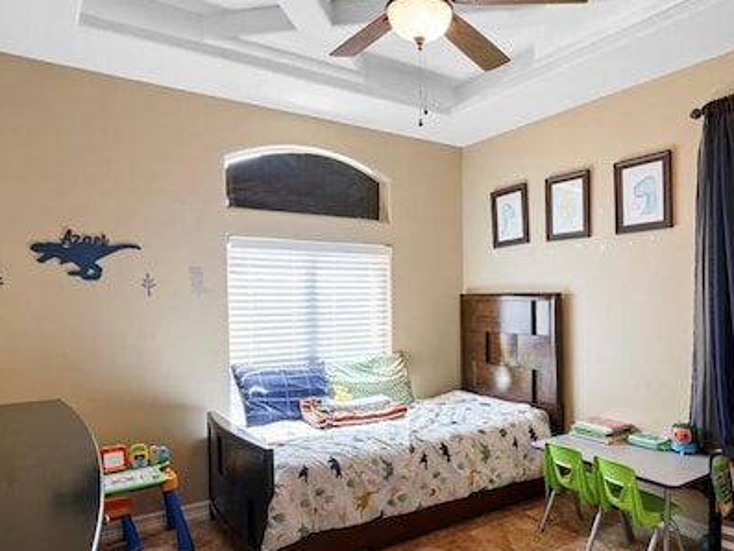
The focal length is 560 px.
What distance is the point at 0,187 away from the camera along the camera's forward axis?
308 cm

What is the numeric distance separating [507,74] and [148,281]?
246cm

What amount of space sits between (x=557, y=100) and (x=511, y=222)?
970 mm

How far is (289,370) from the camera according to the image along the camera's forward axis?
12.5ft

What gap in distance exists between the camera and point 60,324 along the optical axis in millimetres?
3181

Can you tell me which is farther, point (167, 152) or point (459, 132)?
point (459, 132)

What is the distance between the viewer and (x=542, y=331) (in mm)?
3700

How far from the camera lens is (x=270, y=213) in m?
3.81

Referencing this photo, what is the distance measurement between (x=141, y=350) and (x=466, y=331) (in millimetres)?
2361

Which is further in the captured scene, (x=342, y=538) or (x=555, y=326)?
(x=555, y=326)

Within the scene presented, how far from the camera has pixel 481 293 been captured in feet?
14.4

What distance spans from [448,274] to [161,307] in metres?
2.16

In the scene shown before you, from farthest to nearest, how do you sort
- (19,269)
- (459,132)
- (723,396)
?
1. (459,132)
2. (19,269)
3. (723,396)

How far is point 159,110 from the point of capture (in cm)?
347

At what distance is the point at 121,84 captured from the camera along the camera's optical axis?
3373 millimetres

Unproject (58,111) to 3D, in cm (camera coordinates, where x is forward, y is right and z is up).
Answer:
(322, -161, 86)

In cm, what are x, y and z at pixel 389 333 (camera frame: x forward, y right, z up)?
(424, 19, -44)

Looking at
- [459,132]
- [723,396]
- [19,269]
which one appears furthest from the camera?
[459,132]

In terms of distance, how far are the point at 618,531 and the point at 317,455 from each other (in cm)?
174

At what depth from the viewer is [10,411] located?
2278mm

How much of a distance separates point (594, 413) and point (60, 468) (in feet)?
9.84

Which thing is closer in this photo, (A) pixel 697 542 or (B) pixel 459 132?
(A) pixel 697 542

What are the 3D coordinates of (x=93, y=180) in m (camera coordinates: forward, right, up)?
(3.29, -1.47, 0.52)
